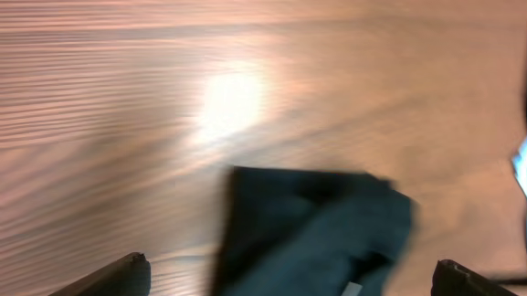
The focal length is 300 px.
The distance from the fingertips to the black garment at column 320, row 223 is 8.7 inches.
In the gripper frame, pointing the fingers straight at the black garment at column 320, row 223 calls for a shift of 1.1 inches right and 4.8 inches down.
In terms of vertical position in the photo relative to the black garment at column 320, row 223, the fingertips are further down.
